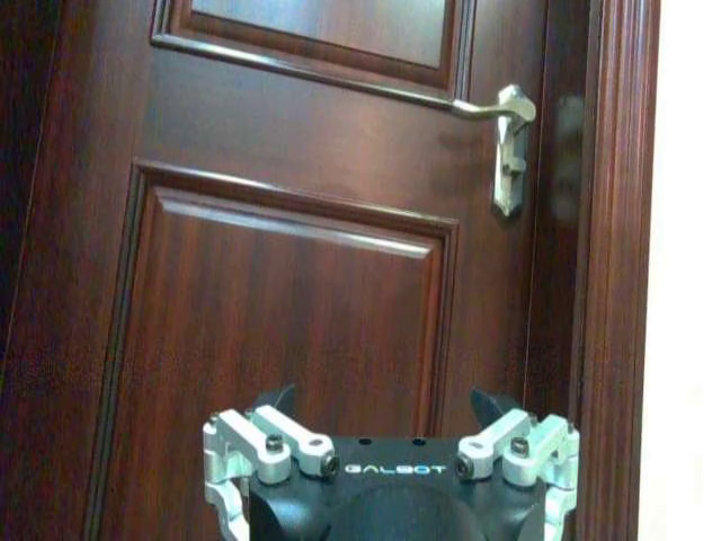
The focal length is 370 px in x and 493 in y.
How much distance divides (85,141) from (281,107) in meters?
0.25

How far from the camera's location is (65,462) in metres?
0.45

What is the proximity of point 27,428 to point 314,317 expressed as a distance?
0.36m

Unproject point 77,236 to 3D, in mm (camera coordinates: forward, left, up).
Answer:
(461, 369, 37)

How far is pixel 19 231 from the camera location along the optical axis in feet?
1.46

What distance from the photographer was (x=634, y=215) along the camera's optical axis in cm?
41.4

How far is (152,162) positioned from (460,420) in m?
0.49

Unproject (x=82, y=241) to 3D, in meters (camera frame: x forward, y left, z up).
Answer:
(0.462, 0.363, 0.031)

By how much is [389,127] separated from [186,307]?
1.077ft

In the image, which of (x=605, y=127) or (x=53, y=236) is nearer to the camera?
(x=605, y=127)

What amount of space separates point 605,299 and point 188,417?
0.52 meters

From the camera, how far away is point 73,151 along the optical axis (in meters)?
0.47

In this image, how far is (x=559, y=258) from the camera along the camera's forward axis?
1.514ft

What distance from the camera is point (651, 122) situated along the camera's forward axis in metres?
0.42

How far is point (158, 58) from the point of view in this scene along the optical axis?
1.591 feet

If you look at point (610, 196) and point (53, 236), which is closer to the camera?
point (610, 196)

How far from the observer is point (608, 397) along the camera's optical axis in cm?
40.2

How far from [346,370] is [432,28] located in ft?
1.27

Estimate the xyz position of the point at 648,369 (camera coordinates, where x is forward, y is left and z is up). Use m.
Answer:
(0.424, -0.330, -0.083)

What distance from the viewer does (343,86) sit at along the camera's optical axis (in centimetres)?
51.0

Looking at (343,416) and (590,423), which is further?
(343,416)
